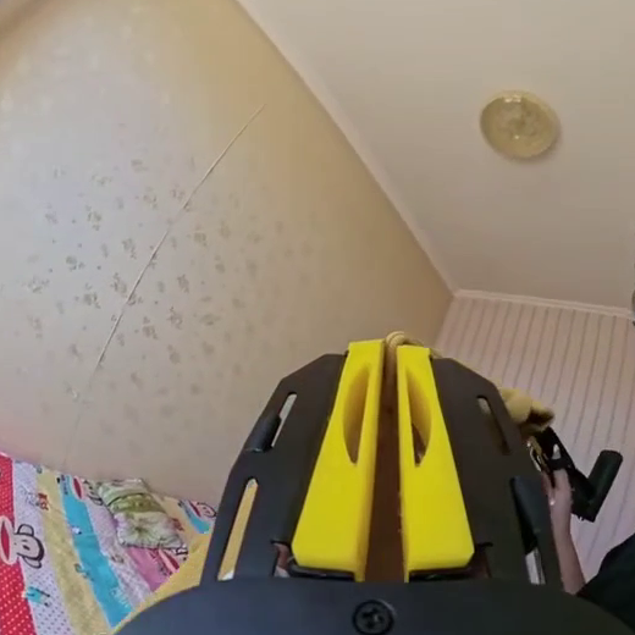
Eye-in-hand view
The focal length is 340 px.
<question>Depth order question: does pixel x=130, y=347 come after pixel x=224, y=437 going away from the camera? Answer in JSON.</question>
<answer>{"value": false}</answer>
<question>Find the distance between pixel x=123, y=365 and the camera. I need it in m. Answer in JSON.</question>
<answer>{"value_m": 1.57}</answer>
<question>Tell me how much more distant pixel x=202, y=353 is than pixel x=111, y=222. I need it in m. Answer in JSON.</question>
<answer>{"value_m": 0.36}</answer>
<question>Depth of pixel x=145, y=429 from the viewer in m? Answer in JSON.</question>
<answer>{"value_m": 1.66}</answer>
<question>Is pixel x=159, y=287 nearer than 4 metres to the camera or not? Answer in JSON.</question>
<answer>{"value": true}</answer>
<question>Estimate the distance that separates pixel x=130, y=347 and pixel x=111, y=222. I need it in m. Answer in JSON.</question>
<answer>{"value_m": 0.59}</answer>
